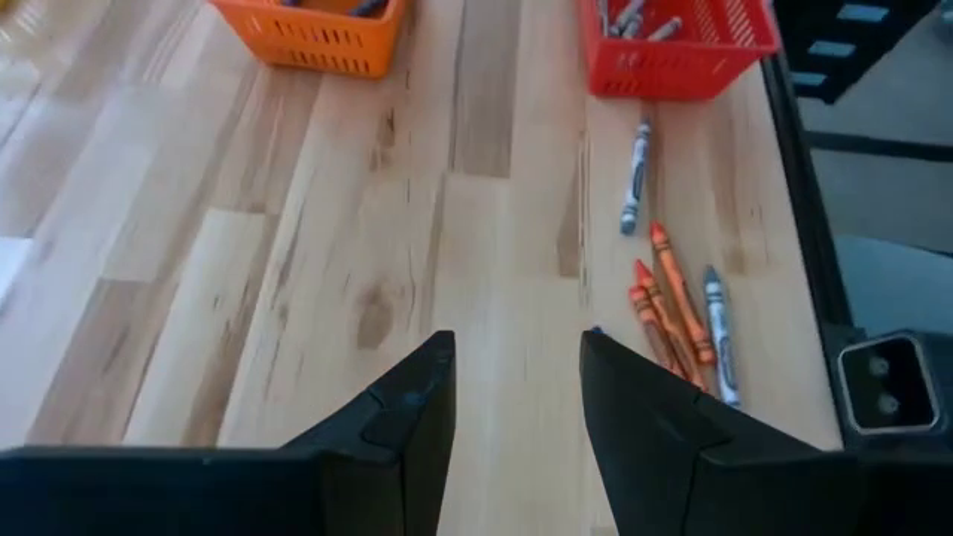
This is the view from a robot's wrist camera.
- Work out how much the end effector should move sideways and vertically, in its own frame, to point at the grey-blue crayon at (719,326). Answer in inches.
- Shift 4.7 in to the right and 2.5 in down.
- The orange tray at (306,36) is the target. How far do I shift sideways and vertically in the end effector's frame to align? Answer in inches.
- The alignment correction needed for the orange tray at (306,36) in the gripper frame is 4.6 in to the left and 3.6 in up.
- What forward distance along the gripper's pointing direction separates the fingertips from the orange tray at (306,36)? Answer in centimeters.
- 22.9 cm or so.
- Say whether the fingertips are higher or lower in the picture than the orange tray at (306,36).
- In the picture, the fingertips appear lower than the orange tray at (306,36).
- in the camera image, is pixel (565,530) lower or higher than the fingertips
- Pixel (565,530) is lower in the camera image.
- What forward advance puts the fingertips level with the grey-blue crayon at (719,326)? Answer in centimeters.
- Close to 14.0 cm.
